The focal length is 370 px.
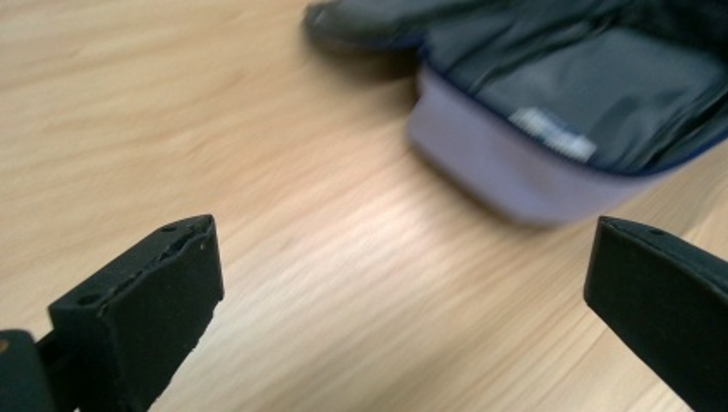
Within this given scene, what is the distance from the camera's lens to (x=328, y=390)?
125 millimetres

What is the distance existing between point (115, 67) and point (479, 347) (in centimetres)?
23.6

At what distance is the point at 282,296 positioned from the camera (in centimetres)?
14.2

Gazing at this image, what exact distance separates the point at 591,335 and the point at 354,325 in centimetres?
9.2

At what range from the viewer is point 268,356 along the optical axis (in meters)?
0.129

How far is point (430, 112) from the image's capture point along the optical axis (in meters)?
0.169

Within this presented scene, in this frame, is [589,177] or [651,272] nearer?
[651,272]

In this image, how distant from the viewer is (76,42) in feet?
0.717

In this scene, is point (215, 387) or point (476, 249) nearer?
point (215, 387)

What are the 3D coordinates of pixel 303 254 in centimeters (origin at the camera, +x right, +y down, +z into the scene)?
(-2.5, 2.0, 15.2)

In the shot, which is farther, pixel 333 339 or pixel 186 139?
pixel 186 139

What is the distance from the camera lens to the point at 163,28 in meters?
0.235

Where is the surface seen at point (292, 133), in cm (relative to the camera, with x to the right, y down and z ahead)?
(-3.7, -3.8, 19.2)

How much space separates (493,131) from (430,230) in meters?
0.049

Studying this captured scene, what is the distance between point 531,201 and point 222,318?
0.126m

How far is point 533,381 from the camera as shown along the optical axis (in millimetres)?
132

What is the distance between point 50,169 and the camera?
16.6 centimetres
